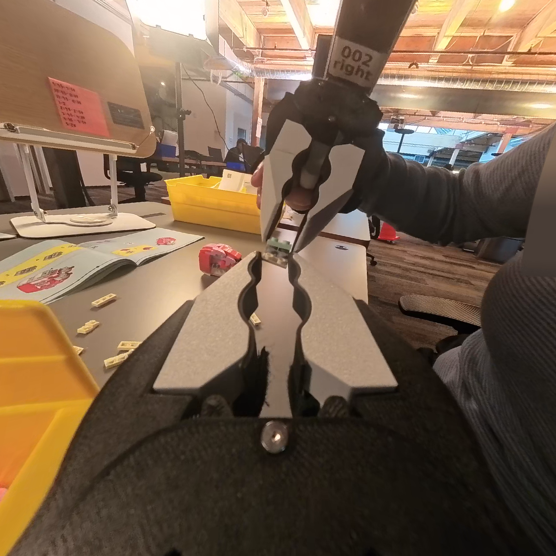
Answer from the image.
Give me the direct distance from the spot at (208, 258) to the white stand @ (75, 224). Report lengths in meters. Format: JSON
=> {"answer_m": 0.346}
I need the actual distance from the spot at (180, 296) to the spot at (105, 148), not the on-screen one. Report lengths in meters. Format: JSON
=> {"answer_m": 0.401}
What depth would a depth sensor at the camera report for the white stand @ (75, 224) (meters)? Format: JSON
=> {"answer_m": 0.475}
